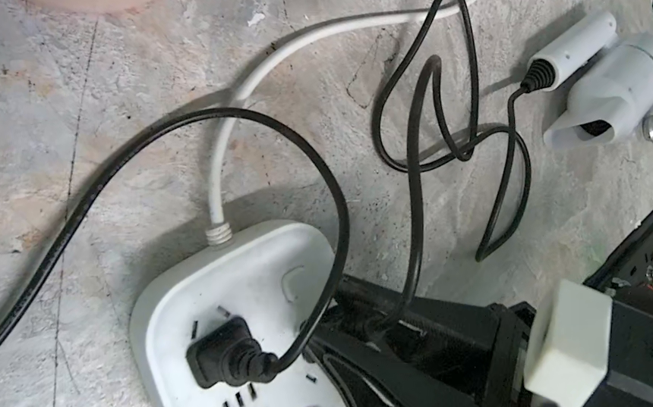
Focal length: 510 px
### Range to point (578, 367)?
~0.161 m

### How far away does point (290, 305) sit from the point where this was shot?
~0.273 m

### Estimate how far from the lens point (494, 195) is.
~0.396 m

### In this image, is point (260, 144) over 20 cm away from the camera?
yes

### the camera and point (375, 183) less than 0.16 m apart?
no

